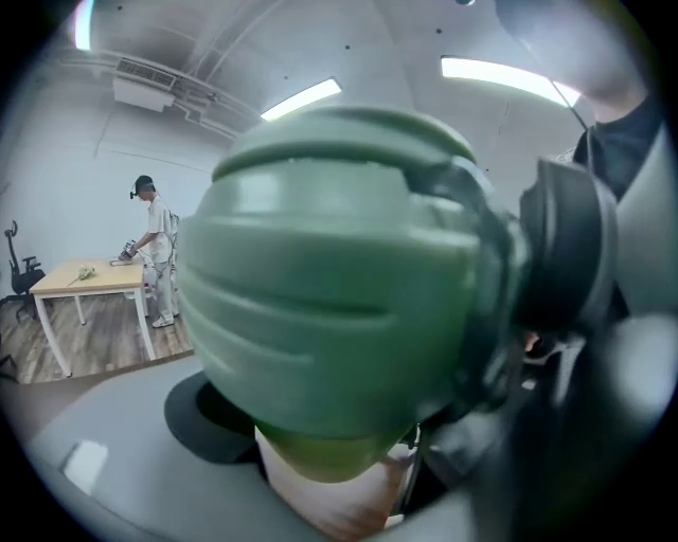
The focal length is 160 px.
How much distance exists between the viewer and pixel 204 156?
1.98 meters

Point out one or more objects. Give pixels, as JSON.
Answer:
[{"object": "lid", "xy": [339, 276]}]

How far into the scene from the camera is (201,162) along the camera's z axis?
1979 mm
